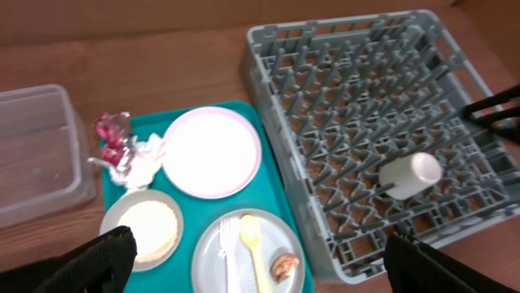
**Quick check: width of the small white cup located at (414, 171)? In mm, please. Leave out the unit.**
82

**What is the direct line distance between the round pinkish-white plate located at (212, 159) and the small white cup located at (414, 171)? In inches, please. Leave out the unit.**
14.1

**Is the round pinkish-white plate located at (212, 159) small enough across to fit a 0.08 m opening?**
No.

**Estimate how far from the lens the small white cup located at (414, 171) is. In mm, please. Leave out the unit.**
442

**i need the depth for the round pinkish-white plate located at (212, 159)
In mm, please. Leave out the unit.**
508

